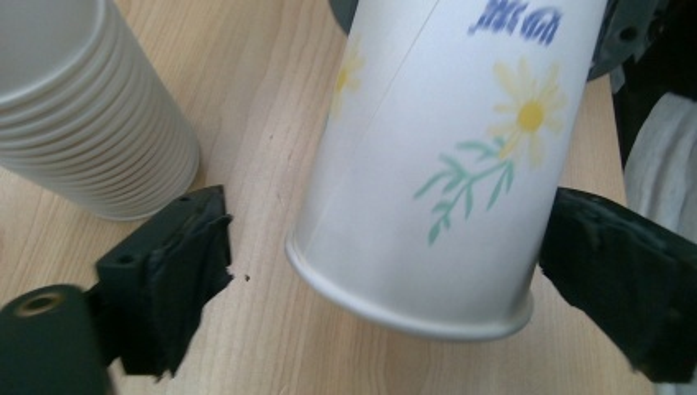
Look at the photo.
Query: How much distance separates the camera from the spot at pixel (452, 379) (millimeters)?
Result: Approximately 172 millimeters
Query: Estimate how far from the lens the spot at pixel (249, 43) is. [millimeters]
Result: Approximately 241 millimeters
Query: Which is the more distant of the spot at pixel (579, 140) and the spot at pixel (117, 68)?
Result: The spot at pixel (579, 140)
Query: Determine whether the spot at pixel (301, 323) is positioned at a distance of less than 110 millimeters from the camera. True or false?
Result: False
